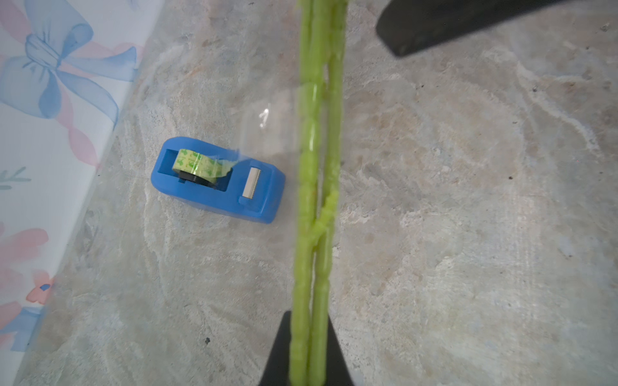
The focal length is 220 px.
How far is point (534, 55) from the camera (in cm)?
19.0
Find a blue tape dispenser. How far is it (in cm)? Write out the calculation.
Location: (232, 185)
Edge pixels: (156, 162), (281, 198)
Span in the image = sqrt((281 - 156)**2 + (198 - 162)**2) = 130 px
Real span ~ 12.1 cm
Depth = focal length * real span / span in the image = 220 * 12.1 / 130 = 20.5 cm
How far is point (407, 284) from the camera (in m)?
0.17
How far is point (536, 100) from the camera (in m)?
0.18
